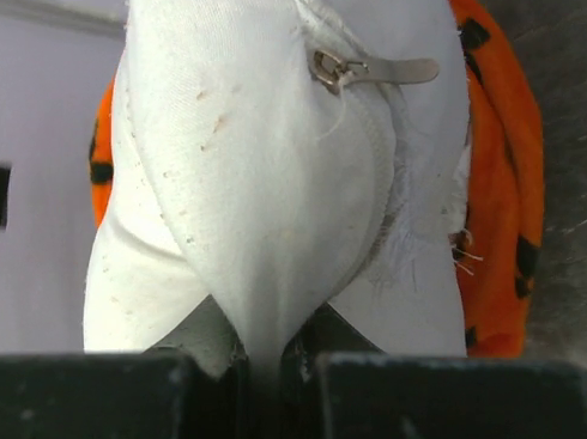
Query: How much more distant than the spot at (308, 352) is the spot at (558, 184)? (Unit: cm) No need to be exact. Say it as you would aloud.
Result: Twenty-nine centimetres.
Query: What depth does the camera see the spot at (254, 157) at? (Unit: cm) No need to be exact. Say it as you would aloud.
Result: Ten centimetres.
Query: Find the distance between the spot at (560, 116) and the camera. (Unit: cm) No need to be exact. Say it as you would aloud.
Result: Thirty-six centimetres.
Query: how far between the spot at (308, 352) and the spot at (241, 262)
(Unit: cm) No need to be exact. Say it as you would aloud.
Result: Three centimetres.
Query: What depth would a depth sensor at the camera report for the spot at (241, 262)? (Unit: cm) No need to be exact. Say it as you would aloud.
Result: Ten centimetres.
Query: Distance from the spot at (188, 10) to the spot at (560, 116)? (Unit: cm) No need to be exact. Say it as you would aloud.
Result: Thirty-four centimetres.
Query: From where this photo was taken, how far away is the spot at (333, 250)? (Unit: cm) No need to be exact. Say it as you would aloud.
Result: Ten centimetres.
